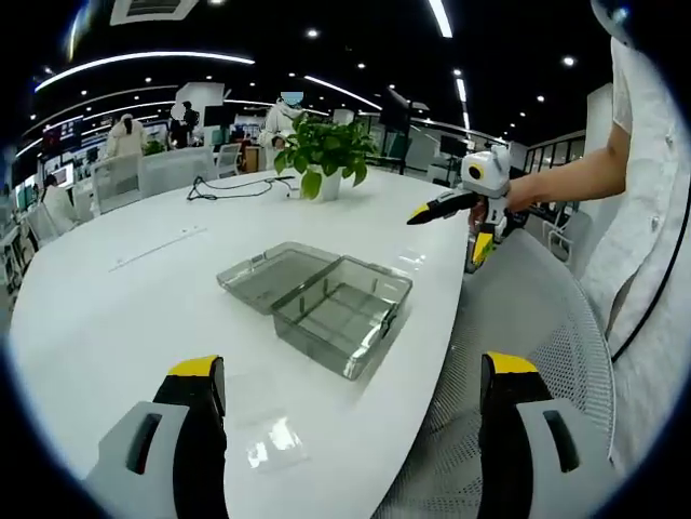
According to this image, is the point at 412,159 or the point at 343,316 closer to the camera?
the point at 343,316

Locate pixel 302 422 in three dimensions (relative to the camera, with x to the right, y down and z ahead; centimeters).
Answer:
(-4.3, 14.8, 16.3)

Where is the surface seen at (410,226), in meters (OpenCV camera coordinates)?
(0.181, -0.094, 0.657)

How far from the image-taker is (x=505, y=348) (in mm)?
205

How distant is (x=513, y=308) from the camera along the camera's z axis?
0.24m

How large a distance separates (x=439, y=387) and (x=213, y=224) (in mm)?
592

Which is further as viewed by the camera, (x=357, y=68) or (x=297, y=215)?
(x=357, y=68)

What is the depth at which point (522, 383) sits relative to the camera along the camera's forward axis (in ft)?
0.21

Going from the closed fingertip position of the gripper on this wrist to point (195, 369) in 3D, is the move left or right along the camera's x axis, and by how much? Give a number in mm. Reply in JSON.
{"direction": "left", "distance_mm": 71}

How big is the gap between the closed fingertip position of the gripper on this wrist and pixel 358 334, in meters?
0.16

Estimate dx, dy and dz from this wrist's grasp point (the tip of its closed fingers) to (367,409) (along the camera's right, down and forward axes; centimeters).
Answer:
(1.3, 8.7, 6.8)

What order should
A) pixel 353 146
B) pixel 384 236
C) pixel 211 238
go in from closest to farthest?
pixel 211 238, pixel 384 236, pixel 353 146

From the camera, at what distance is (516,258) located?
29.2 centimetres

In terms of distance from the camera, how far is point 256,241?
0.45 m

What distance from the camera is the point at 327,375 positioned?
0.704 feet

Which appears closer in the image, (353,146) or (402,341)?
(402,341)

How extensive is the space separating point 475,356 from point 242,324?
298 mm

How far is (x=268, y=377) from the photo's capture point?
19.9 cm

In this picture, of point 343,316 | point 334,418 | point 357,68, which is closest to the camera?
point 334,418

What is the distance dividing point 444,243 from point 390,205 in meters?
0.32

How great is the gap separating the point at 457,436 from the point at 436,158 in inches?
231.56

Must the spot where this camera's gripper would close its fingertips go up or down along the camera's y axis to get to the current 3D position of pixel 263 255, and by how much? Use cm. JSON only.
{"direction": "up", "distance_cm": 6.2}

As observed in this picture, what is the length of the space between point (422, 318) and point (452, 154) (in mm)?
5622

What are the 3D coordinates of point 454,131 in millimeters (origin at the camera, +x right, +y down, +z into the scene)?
(2737, -3335, 4872)

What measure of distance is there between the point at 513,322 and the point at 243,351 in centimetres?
32.7

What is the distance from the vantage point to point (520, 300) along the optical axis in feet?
0.78

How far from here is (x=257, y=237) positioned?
1.543 ft
